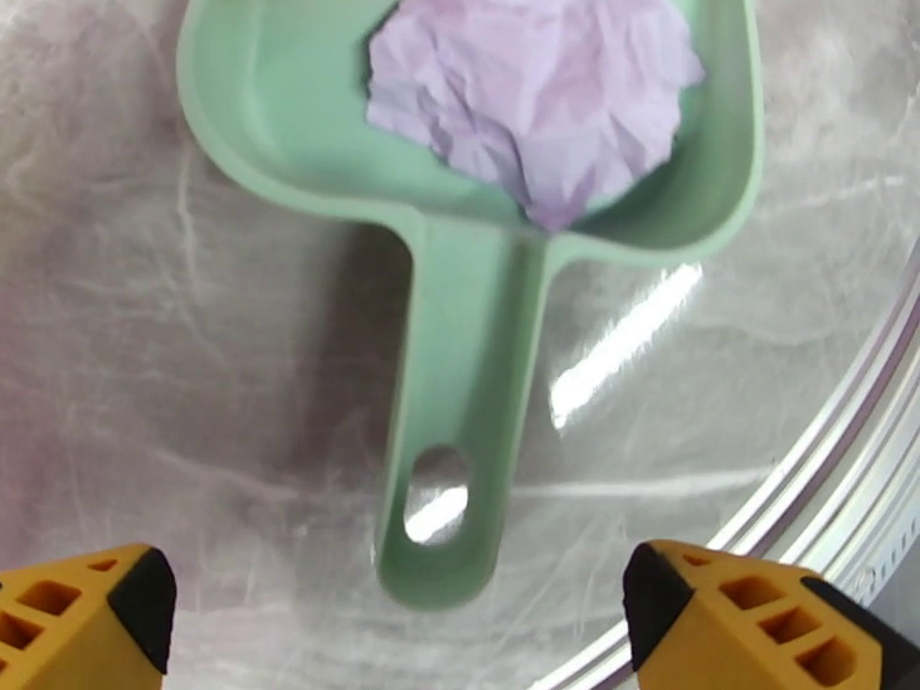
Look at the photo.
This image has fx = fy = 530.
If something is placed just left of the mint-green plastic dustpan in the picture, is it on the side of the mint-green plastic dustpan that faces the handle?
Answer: no
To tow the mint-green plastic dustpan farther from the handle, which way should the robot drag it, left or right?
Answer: left
